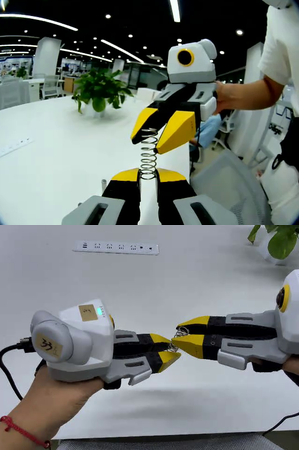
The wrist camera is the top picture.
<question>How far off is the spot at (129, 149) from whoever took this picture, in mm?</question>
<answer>453 millimetres</answer>
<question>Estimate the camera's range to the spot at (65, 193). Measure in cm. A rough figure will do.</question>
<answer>18 centimetres</answer>
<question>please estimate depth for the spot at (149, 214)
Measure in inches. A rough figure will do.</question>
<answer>8 inches</answer>
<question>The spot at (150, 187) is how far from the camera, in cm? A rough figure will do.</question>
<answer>29 centimetres</answer>
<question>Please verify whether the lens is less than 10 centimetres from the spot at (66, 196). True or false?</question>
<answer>False</answer>
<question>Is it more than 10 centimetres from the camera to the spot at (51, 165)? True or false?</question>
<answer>True</answer>
